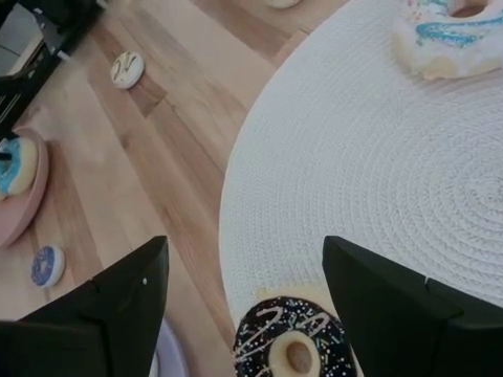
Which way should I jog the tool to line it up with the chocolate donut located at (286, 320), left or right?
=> right
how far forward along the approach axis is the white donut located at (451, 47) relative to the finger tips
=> approx. 11.5 centimetres
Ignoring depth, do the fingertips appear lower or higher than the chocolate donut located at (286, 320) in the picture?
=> higher
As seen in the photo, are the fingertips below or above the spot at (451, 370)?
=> above
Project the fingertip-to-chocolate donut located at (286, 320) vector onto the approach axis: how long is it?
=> approx. 6.6 centimetres
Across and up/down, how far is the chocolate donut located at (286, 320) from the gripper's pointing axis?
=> 3.2 centimetres right, 8.5 centimetres down
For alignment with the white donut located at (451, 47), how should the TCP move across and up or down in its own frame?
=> 12.4 centimetres right, 6.6 centimetres up
